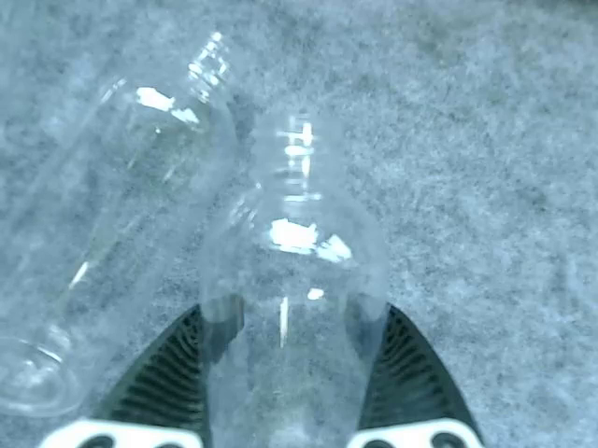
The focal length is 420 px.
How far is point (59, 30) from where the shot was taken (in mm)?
142

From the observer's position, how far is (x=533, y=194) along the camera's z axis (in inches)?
5.77

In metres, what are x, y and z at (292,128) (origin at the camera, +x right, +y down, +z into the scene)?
(-0.005, -0.032, 0.141)

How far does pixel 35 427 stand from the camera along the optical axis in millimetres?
133

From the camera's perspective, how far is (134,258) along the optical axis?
13.7 centimetres

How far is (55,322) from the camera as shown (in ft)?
0.440

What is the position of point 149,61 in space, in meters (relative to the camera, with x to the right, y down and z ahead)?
(-0.054, -0.055, 0.143)

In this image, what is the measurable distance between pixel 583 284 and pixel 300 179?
0.103 metres

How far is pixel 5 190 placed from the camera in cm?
13.6

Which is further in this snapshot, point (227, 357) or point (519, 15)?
point (519, 15)

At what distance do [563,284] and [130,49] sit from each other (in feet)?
0.549

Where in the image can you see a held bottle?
[299, 243]

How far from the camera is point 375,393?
9.0 centimetres

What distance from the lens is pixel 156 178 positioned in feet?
0.459

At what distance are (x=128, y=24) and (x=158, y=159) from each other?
4.8 centimetres

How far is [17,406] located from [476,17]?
201 mm

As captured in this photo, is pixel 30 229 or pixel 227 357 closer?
pixel 227 357
